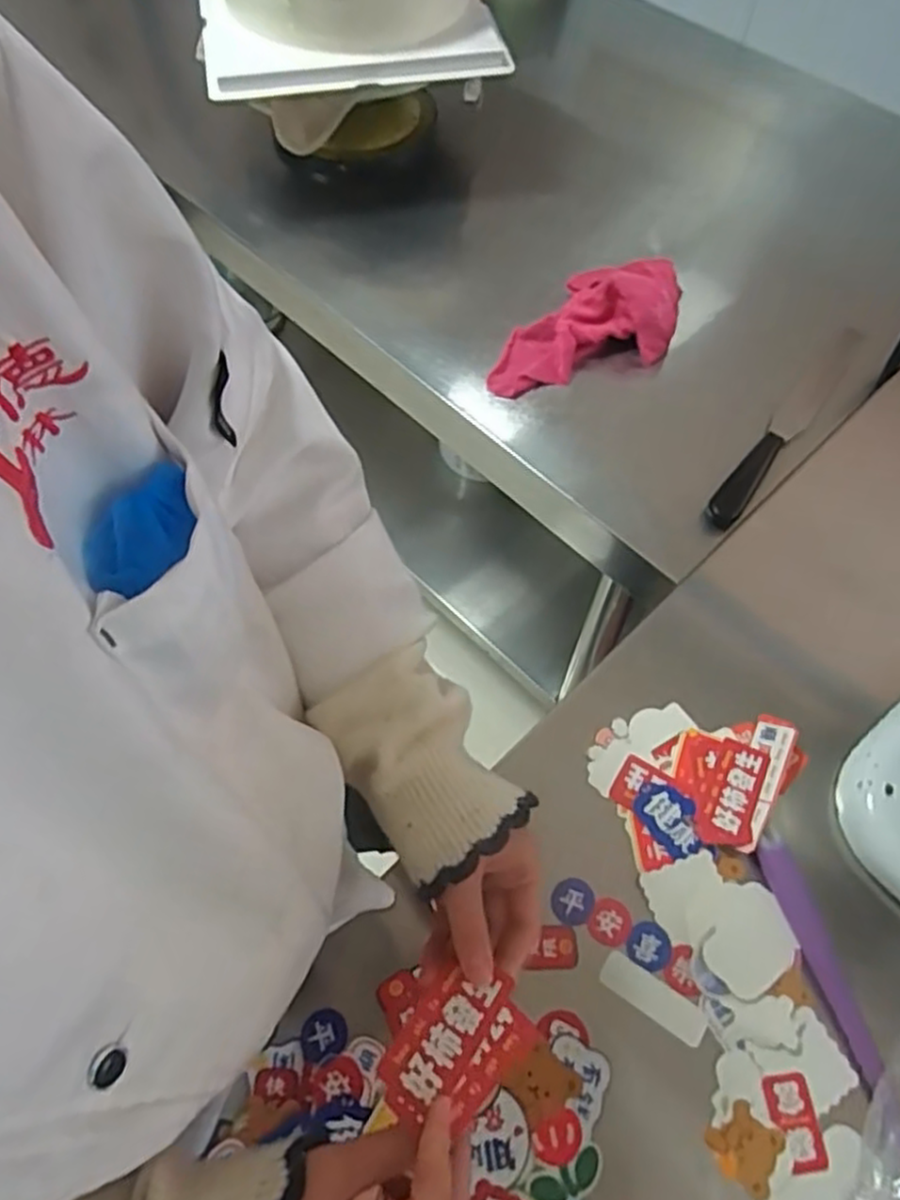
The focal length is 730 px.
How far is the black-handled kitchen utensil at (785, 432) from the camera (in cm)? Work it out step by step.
Edges: (857, 331), (710, 528)
Real span: about 23.5 cm
Span in the image = sqrt((857 - 710)^2 + (528 - 331)^2) = 246 px
Depth = focal length * real span / span in the image = 730 * 23.5 / 246 = 69.7 cm
